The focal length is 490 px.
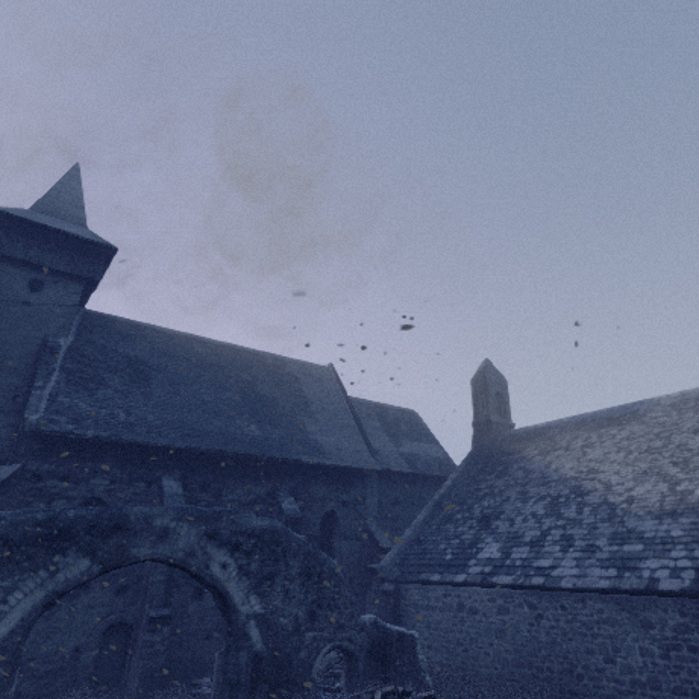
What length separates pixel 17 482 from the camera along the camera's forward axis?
50.3 feet

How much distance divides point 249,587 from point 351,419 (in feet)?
38.7

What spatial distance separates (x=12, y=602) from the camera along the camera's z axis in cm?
1146

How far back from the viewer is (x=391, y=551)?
19878 millimetres

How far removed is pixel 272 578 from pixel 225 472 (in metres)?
5.69

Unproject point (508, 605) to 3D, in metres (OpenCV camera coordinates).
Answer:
(4.81, 7.63, 14.37)

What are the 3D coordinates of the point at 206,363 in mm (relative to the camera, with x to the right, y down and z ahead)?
(-6302, 607, 22961)

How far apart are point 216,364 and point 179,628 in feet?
34.6

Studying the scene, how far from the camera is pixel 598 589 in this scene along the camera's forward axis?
12.1 m

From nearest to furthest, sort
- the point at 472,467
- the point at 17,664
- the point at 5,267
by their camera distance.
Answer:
1. the point at 17,664
2. the point at 5,267
3. the point at 472,467

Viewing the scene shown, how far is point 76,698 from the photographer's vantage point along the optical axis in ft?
47.2

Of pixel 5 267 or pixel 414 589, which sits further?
pixel 5 267

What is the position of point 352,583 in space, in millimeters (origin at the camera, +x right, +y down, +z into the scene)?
(266, 9491, 20312)

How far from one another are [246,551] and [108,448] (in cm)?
635

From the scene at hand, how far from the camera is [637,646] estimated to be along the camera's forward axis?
11191 millimetres

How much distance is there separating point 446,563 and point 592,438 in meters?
7.34

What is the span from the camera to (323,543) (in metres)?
20.5

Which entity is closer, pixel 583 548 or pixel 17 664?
pixel 17 664

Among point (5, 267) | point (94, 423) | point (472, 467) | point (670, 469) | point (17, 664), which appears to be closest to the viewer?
point (17, 664)

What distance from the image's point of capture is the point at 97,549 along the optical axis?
40.7 ft

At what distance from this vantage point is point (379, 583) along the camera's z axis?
18.9 m

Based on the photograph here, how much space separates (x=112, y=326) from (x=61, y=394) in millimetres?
5101

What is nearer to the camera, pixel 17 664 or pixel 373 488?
pixel 17 664
